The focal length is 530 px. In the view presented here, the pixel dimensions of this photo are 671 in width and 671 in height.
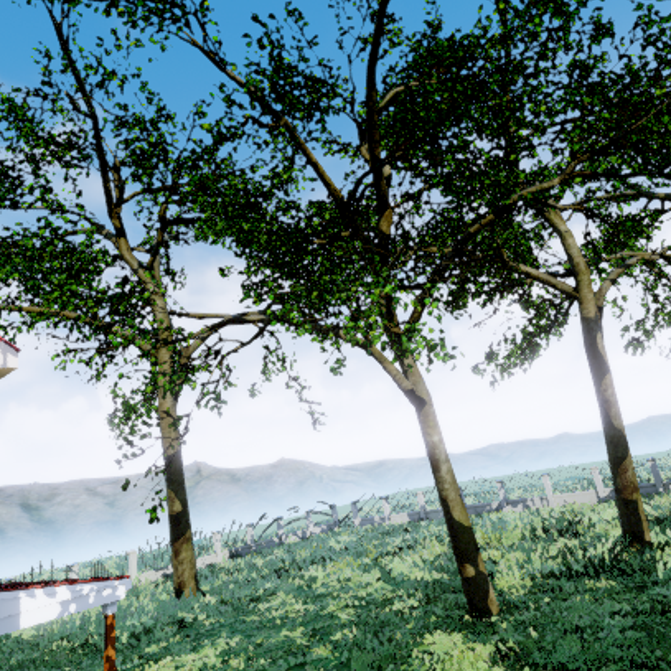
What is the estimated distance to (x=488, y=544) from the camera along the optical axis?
23975 mm

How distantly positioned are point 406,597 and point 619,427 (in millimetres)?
10005

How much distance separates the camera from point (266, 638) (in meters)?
16.9

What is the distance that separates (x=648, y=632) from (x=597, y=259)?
10481mm

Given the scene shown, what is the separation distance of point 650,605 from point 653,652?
2.51 meters

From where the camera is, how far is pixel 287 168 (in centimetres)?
2660

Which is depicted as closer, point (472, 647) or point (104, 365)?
point (472, 647)

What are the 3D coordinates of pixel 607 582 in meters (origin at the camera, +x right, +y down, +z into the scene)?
(7.79, 6.97, 15.73)

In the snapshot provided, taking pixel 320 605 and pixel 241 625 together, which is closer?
pixel 241 625

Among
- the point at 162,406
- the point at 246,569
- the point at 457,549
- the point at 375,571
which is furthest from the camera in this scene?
the point at 246,569

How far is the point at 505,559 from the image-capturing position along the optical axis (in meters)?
20.9

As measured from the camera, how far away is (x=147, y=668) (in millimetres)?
15496

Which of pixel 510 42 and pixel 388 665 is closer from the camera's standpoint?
pixel 388 665

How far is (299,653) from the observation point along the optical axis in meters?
14.6

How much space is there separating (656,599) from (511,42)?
16662mm

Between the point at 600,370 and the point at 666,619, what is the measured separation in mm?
10065

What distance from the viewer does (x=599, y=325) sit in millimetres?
21155

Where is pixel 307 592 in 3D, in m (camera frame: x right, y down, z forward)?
(-1.14, 10.46, 22.79)

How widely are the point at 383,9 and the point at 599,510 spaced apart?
25.9 m

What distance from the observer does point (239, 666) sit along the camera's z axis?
1468cm

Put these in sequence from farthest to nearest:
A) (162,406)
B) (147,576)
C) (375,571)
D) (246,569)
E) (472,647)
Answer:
(147,576) > (246,569) > (162,406) > (375,571) > (472,647)

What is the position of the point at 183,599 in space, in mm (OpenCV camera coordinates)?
(-6393, 10978, 23368)

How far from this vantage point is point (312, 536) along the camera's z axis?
1703 inches
